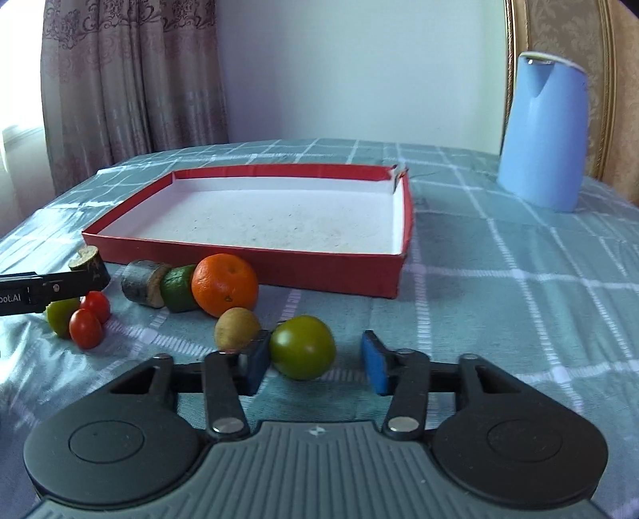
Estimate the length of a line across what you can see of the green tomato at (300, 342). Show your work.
Physical span ≈ 2.9 cm
Edges: (294, 317), (309, 379)
Span in the image = √((309 - 294)² + (379 - 317)²) = 64 px
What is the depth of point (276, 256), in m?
0.20
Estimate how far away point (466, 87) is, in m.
0.81
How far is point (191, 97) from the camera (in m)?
1.12
